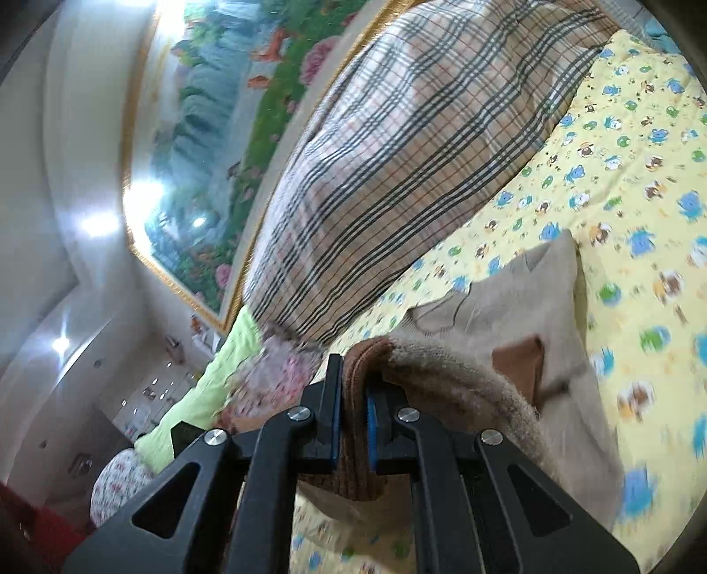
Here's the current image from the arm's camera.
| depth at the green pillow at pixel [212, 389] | 77.9 cm. |
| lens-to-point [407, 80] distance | 39.9 cm. |
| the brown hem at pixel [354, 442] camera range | 9.3 cm. |
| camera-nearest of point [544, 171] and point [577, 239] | Point [577, 239]. |
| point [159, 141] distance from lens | 89.3 cm. |
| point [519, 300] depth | 28.1 cm. |
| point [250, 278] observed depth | 92.5 cm. |
